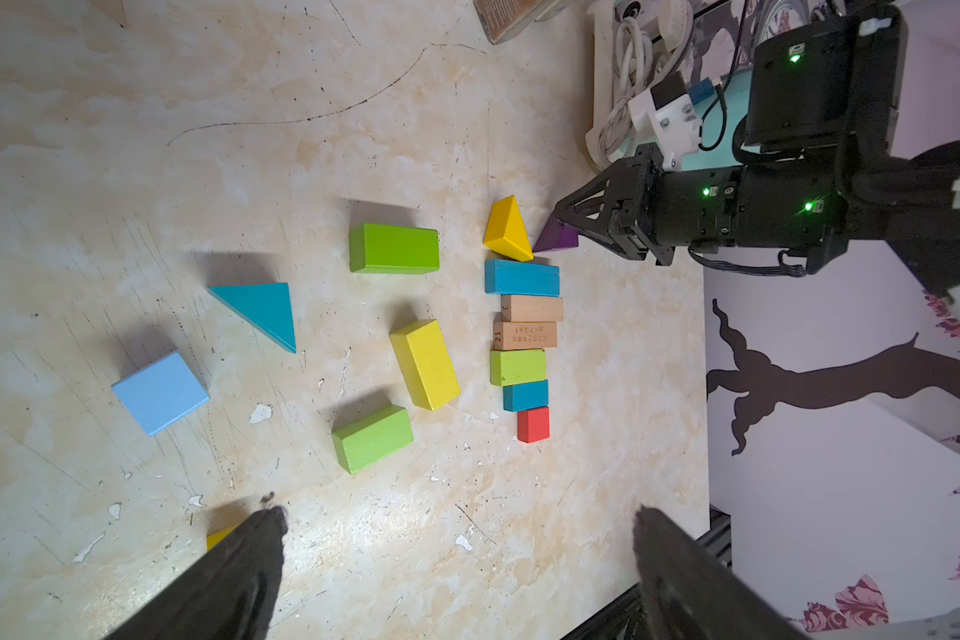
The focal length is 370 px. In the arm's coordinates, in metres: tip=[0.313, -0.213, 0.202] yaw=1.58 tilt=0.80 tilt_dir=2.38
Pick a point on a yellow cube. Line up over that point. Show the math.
Yellow cube: at (420, 344)
Going straight down, the gripper lands at: (286, 420)
Offset right in the picture ≈ 0.084 m
Offset up in the picture ≈ 0.047 m
Picture right, in the arm's axes = (cos(yaw), sin(yaw)) = (cos(1.58), sin(1.58)) = (-0.009, 1.000)
Picture up, in the arm's axes = (-sin(yaw), cos(yaw)) = (-1.000, -0.009)
Move = offset right · picture right + offset up · picture up = 0.084 · (-0.009, 1.000) + 0.047 · (-1.000, -0.009) = (-0.048, 0.084) m
New position = tip + move = (0.313, -0.213) + (-0.048, 0.084) = (0.265, -0.129) m
Distance to move = √((-0.048)² + 0.084²) = 0.097 m
Lined up already (within 0.02 m)? 0.097 ≥ 0.02, so no
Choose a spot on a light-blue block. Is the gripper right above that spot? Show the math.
Light-blue block: at (163, 391)
Going straight down, the gripper lands at: (286, 420)
Offset right in the picture ≈ -0.065 m
Offset up in the picture ≈ 0.025 m
Picture right, in the arm's axes = (cos(yaw), sin(yaw)) = (cos(1.58), sin(1.58)) = (-0.009, 1.000)
Picture up, in the arm's axes = (-sin(yaw), cos(yaw)) = (-1.000, -0.009)
Move = offset right · picture right + offset up · picture up = -0.065 · (-0.009, 1.000) + 0.025 · (-1.000, -0.009) = (-0.024, -0.065) m
New position = tip + move = (0.313, -0.213) + (-0.024, -0.065) = (0.289, -0.278) m
Distance to move = √((-0.024)² + (-0.065)²) = 0.069 m
Lined up (within 0.02 m)? 0.069 ≥ 0.02, so no
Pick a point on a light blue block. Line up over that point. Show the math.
Light blue block: at (512, 277)
Going straight down, the gripper lands at: (286, 420)
Offset right in the picture ≈ 0.192 m
Offset up in the picture ≈ 0.107 m
Picture right, in the arm's axes = (cos(yaw), sin(yaw)) = (cos(1.58), sin(1.58)) = (-0.009, 1.000)
Picture up, in the arm's axes = (-sin(yaw), cos(yaw)) = (-1.000, -0.009)
Move = offset right · picture right + offset up · picture up = 0.192 · (-0.009, 1.000) + 0.107 · (-1.000, -0.009) = (-0.109, 0.191) m
New position = tip + move = (0.313, -0.213) + (-0.109, 0.191) = (0.204, -0.022) m
Distance to move = √((-0.109)² + 0.191²) = 0.220 m
Lined up already (within 0.02 m)? 0.220 ≥ 0.02, so no
